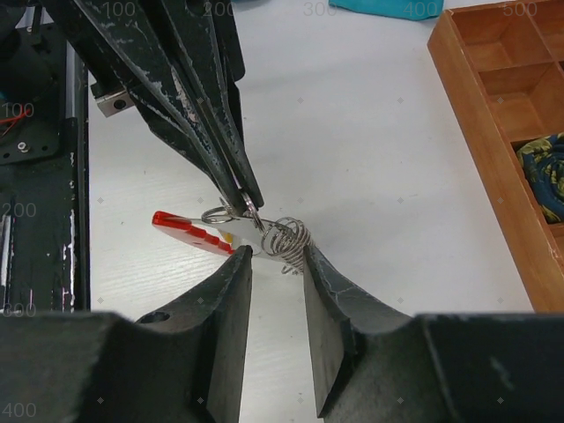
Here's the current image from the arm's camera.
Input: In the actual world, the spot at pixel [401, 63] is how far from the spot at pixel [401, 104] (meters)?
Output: 0.061 m
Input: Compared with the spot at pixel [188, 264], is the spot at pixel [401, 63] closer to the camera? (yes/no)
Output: No.
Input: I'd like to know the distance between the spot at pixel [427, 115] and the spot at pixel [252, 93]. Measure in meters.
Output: 0.197 m
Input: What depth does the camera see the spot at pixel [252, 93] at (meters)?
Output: The depth is 0.394 m.
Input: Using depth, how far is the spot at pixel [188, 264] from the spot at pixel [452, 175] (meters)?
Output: It comes to 0.280 m.
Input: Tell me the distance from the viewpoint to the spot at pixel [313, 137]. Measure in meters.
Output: I'd say 0.371 m.
